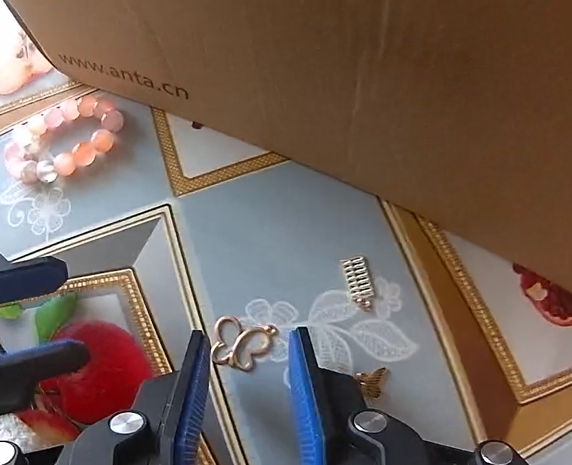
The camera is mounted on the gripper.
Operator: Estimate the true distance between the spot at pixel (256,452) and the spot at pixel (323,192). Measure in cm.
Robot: 9.7 centimetres.
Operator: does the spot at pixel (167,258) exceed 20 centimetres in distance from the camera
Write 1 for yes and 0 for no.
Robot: 0
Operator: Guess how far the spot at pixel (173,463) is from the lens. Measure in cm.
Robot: 6.6 centimetres.
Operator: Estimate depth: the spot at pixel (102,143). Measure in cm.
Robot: 16.8 centimetres.
